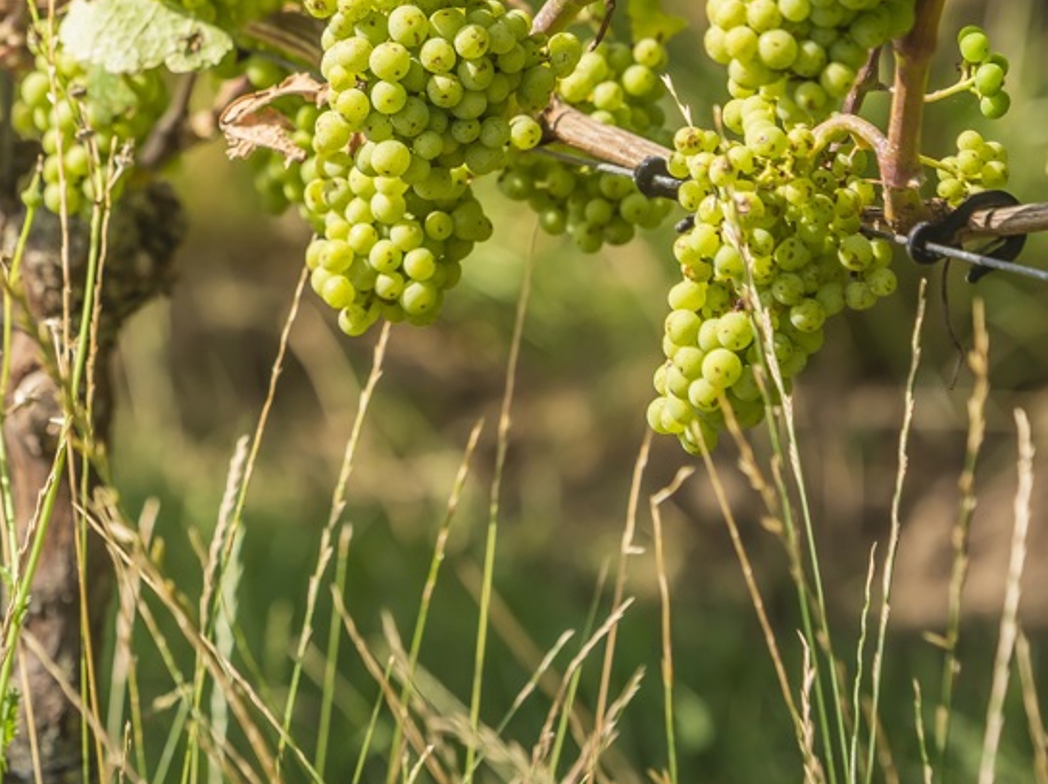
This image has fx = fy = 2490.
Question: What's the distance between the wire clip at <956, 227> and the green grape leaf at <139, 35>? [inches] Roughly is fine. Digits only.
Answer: 13

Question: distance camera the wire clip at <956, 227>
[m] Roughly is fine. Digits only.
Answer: 0.87

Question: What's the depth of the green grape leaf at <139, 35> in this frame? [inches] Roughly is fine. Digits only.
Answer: 39

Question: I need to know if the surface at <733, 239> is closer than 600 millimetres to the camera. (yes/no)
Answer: No

